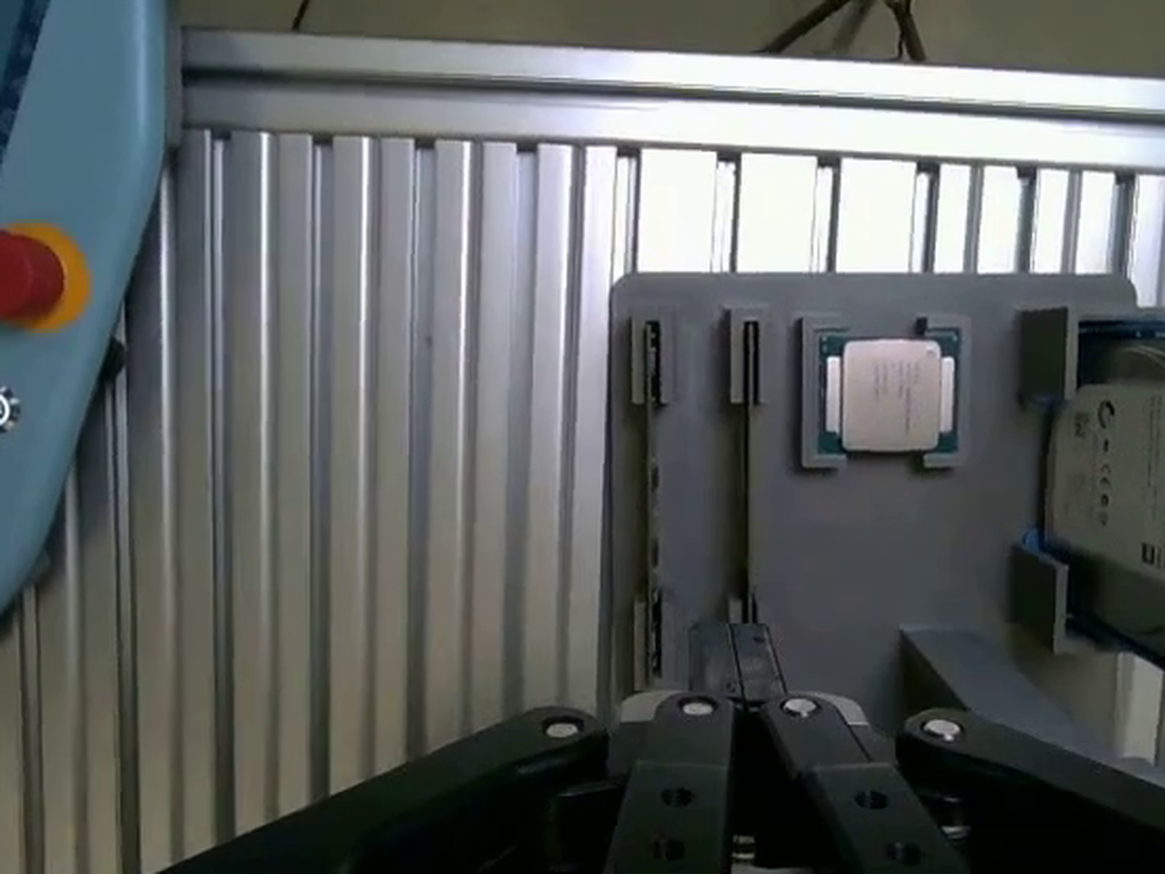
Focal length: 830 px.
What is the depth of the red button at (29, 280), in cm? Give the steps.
Real size ≈ 2.5 cm
Endpoints: (29, 239), (29, 314)
Size in pixels = 314 − 239 = 75 px
Depth = focal length × real size / size in pixels = 830 × 2.5 / 75 = 27.7 cm
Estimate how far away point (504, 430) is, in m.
0.337
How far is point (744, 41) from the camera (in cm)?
115.4
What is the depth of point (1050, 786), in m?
0.091
